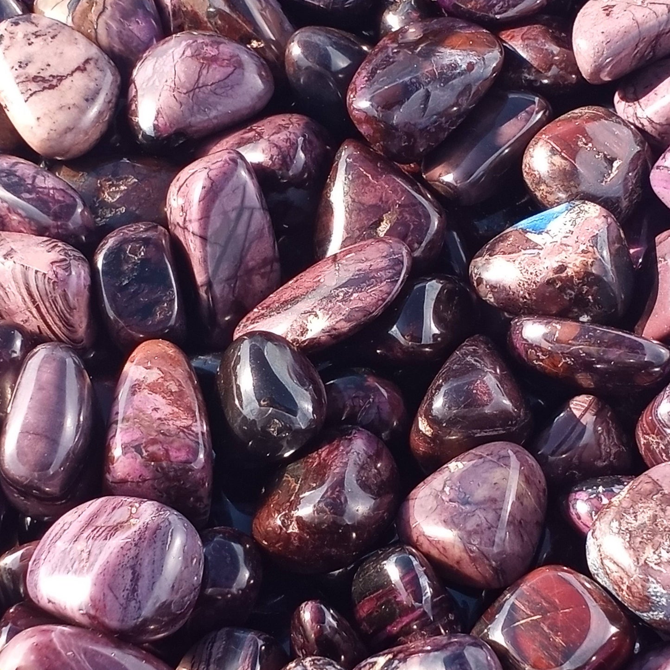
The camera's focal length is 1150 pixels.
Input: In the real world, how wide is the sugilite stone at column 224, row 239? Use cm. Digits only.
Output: 1.5
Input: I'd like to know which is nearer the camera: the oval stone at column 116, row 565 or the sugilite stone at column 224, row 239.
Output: oval stone
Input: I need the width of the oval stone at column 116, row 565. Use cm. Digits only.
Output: 2.3
